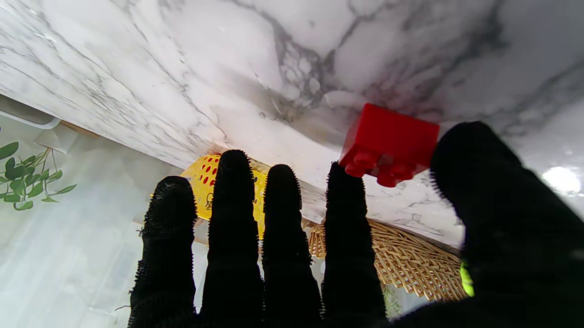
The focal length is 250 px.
<question>Could you estimate how far the red block at [389, 144] is from the camera?</question>
<answer>4 inches.</answer>
<question>Checking: how far is the surface at [80, 35] from my camera right now?</question>
<answer>5 inches.</answer>
<question>Tell me how far into the scene the surface at [407, 159] sits, measured from the camera.</question>
<answer>4 inches.</answer>
<question>depth of the surface at [481, 70]</question>
<answer>3 inches.</answer>
<question>Would the surface at [125, 262] be more than 50 inches from the camera in this shot?</question>
<answer>No.</answer>
<question>how far is the surface at [91, 92] from the red block at [389, 144] in real life</question>
<answer>10 inches.</answer>
